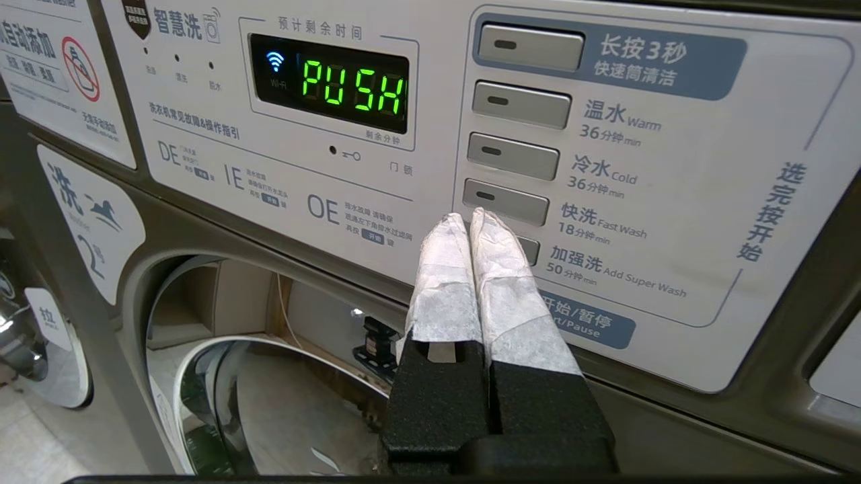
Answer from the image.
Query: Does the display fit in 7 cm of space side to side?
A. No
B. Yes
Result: B. Yes
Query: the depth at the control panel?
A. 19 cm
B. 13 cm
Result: B. 13 cm
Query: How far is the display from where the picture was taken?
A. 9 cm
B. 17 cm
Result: B. 17 cm
